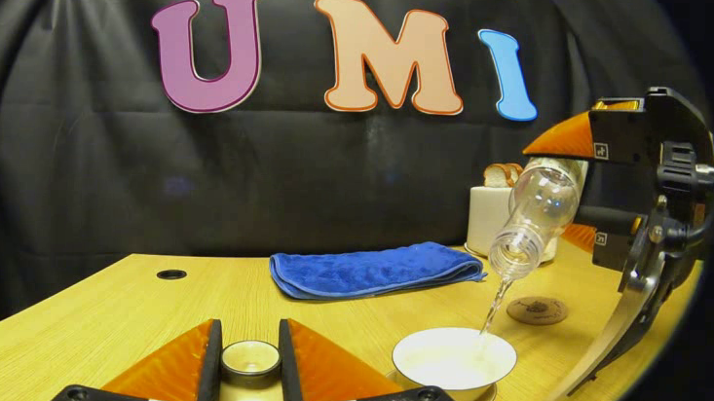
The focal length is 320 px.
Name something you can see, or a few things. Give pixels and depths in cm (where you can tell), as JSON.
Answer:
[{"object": "white box", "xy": [487, 217], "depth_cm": 64.2}, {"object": "round coaster", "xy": [538, 309]}, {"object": "folded blue towel", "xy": [374, 269], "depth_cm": 49.0}, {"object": "teacup lid", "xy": [250, 361]}, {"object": "wooden tabletop", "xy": [96, 317], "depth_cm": 24.6}, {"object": "water bottle", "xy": [531, 217]}]

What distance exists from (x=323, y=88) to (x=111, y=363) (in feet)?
2.085

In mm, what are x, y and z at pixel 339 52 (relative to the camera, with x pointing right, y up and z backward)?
(-16, 361, -610)

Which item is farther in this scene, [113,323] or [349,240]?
[349,240]

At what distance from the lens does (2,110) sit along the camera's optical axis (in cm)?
23.6

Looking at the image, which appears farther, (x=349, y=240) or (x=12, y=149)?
(x=349, y=240)

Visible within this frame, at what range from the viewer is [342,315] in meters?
0.373

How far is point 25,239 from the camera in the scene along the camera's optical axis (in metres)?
0.312

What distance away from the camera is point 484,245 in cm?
64.2

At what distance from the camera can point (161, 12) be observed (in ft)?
1.566

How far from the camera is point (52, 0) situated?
0.272 meters

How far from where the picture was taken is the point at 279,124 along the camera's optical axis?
60.4cm

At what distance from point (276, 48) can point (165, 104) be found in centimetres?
28.0

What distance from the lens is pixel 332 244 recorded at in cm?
66.8

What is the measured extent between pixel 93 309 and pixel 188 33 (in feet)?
2.049

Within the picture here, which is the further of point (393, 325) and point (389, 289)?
point (389, 289)

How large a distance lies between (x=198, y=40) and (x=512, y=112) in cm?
78.7

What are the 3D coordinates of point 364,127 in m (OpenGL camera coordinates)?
(0.022, 0.174, -0.648)
